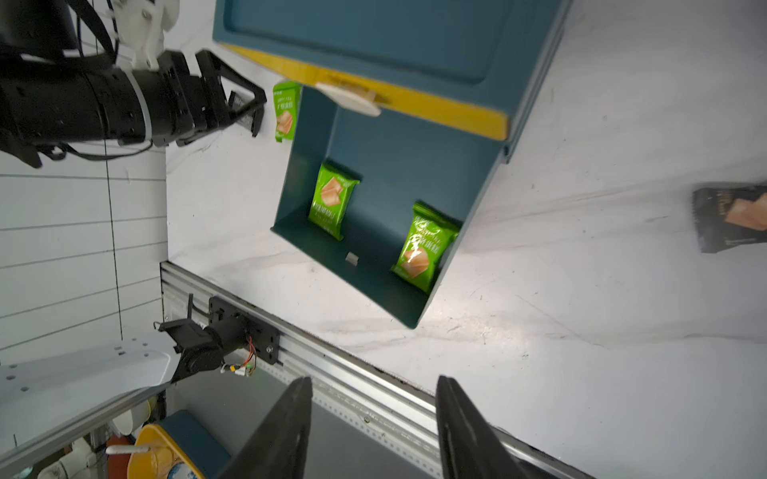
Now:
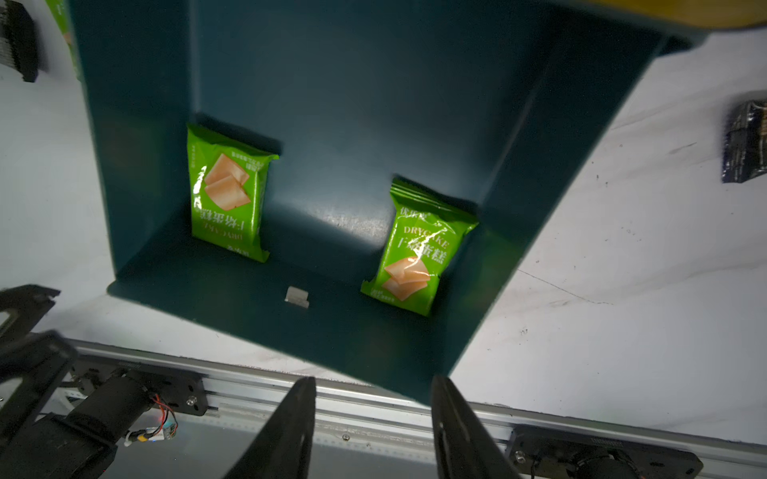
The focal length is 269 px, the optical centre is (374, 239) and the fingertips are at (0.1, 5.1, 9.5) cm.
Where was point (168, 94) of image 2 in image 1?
[318, 147]
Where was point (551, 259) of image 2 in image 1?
[548, 293]
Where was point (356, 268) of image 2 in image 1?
[389, 254]
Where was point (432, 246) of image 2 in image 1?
[432, 242]
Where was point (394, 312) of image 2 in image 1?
[408, 287]
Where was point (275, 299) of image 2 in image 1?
[340, 258]
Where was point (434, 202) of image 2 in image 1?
[437, 217]
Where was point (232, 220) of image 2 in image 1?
[329, 212]
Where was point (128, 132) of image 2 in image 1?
[298, 162]
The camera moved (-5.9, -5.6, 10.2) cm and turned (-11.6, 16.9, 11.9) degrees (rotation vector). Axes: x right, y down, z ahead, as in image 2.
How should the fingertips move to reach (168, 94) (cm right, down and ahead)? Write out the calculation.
Same point in image 1: (318, 147)
Lens distortion: small, but non-square pixels can throw off triangulation
Depth by eye ≈ 16.1 cm
Right of the camera ≈ -12.3 cm
Down from the camera ≈ -8.1 cm
From the fingertips = (right, down, depth) − fingertips = (-12.3, -8.1, 16.1) − (0.1, 5.1, 9.5) = (-12.4, -13.2, 6.6) cm
Between the fingers? no
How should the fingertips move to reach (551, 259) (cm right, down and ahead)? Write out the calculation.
Same point in image 1: (548, 293)
Lens distortion: small
With the camera's turn undone = (548, 293) rotated by (11.6, -16.9, -11.9) degrees = (452, 210)
Shift in x = 452 − 551 = -99 px
Pixels from centre = 452 − 374 = 78 px
Depth = (focal length × move right − pixels from centre × move ahead) ÷ shift = (269 × (-5.9) − 78 × 10.2) ÷ (-99) = (-1587.1 − 795.6) ÷ (-99) = -2382.7 ÷ (-99) = 24.1 cm
Right of the camera = (x − centre x) × depth ÷ focal length = (551 − 374) × 24.1 ÷ 269 = 15.9 cm
Down from the camera = (y − centre y) × depth ÷ focal length = (259 − 239) × 24.1 ÷ 269 = 1.8 cm
From the fingertips = (right, down, depth) − fingertips = (15.9, 1.8, 24.1) − (0.1, 5.1, 9.5) = (15.8, -3.3, 14.6) cm
Between the fingers? no
